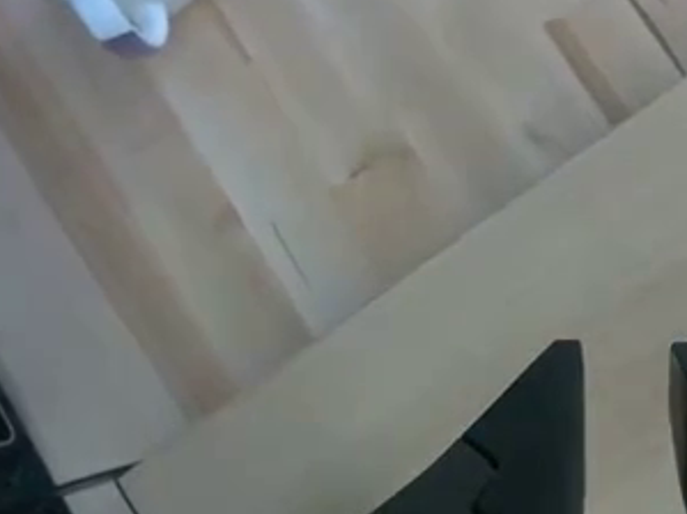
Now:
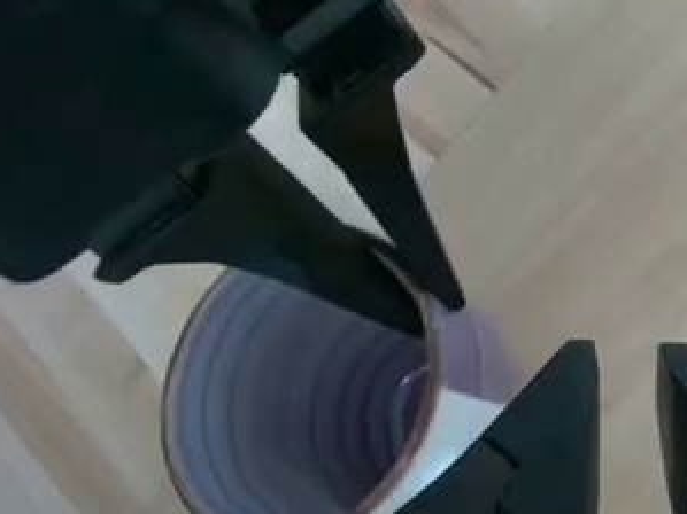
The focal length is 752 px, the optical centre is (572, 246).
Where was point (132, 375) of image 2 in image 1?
[222, 220]
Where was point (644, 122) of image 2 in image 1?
out of view
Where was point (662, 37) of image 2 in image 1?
out of view
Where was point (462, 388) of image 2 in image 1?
out of view
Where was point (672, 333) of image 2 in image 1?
out of view
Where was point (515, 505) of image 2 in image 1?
on the gripper
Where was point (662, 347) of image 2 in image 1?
on the gripper
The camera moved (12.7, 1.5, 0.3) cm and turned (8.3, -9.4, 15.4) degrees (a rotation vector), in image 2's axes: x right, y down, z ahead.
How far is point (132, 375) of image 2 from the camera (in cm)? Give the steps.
In image 1: (222, 220)
Lens distortion: small
Corrected for the turn = (222, 220) rotated by (-8.3, 9.4, -15.4) degrees = (377, 400)
Shift in x = 377 - 132 = 245 px
Pixels from centre = 377 - 572 = -195 px
Depth = (focal length · move right - pixels from centre · move ahead) / shift = (752 · 12.7 - (-195) · 0.3) / 245 = (9550.4 - (-58.5)) / 245 = 9608.9 / 245 = 39.2 cm
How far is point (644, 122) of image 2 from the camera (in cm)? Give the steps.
In image 1: out of view, so can't triangulate
Depth ≈ 30.6 cm
